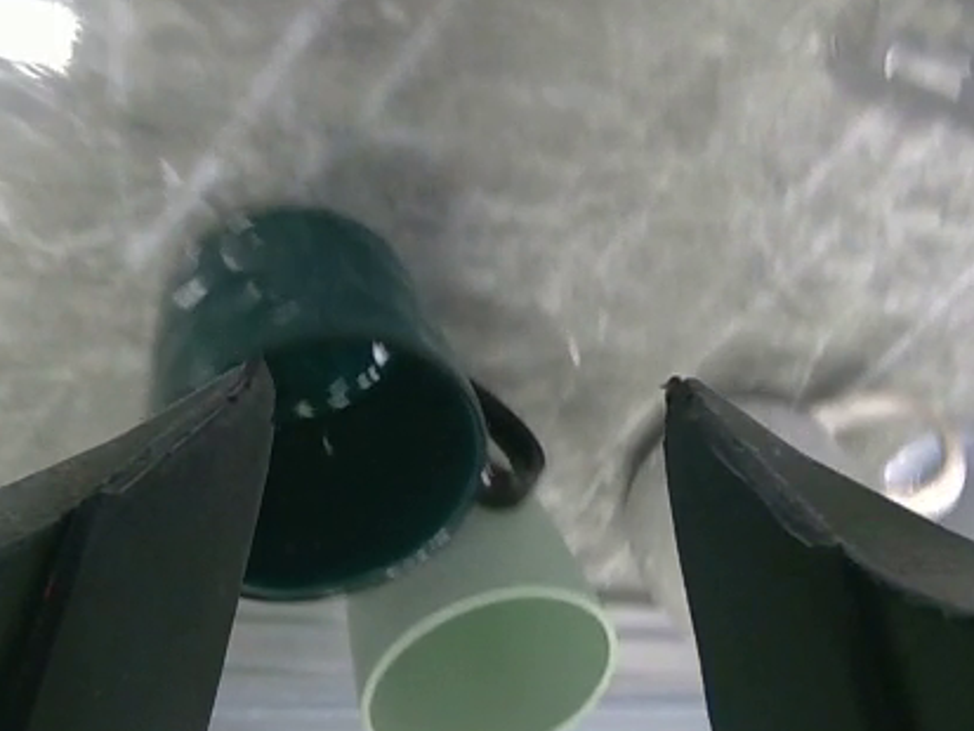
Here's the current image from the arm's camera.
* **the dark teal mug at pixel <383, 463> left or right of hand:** left
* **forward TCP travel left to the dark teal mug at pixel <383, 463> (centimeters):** 6.1
